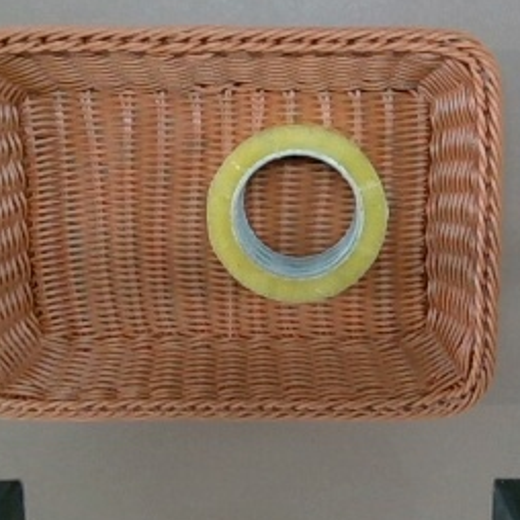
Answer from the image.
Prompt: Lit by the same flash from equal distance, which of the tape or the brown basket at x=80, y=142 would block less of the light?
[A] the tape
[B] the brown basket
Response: [A] the tape

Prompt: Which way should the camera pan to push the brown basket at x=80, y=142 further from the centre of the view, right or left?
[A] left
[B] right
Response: [B] right

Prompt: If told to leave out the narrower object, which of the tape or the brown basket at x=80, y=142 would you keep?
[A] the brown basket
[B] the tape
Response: [A] the brown basket

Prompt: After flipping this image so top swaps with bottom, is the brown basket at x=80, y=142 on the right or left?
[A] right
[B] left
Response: [B] left

